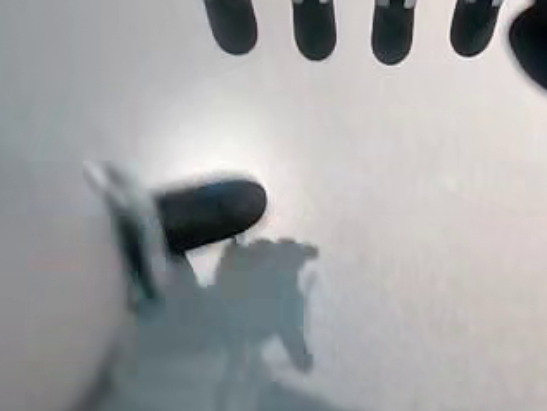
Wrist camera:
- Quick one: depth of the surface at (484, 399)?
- 42.1 cm
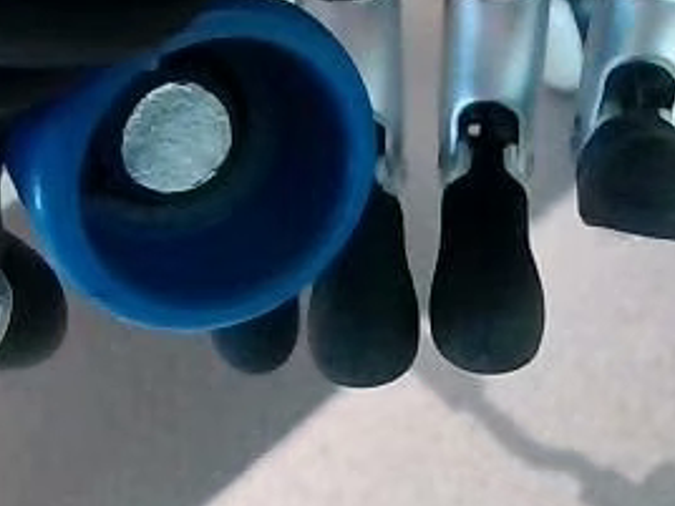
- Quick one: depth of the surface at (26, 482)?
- 38.2 cm
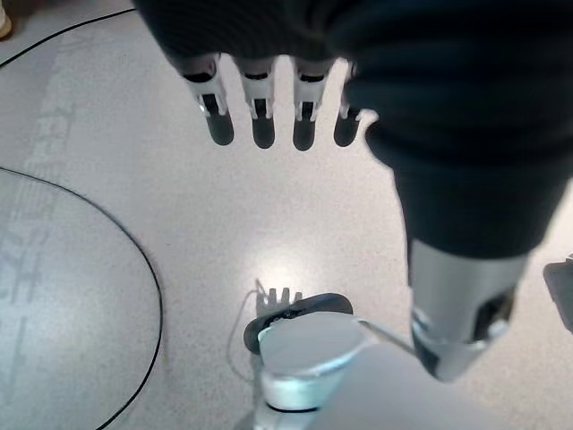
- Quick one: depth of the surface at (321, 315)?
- 28.8 cm
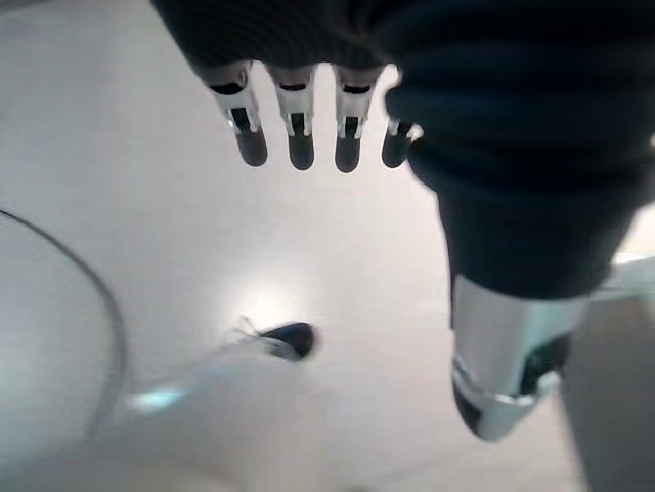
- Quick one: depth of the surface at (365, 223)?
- 53.2 cm
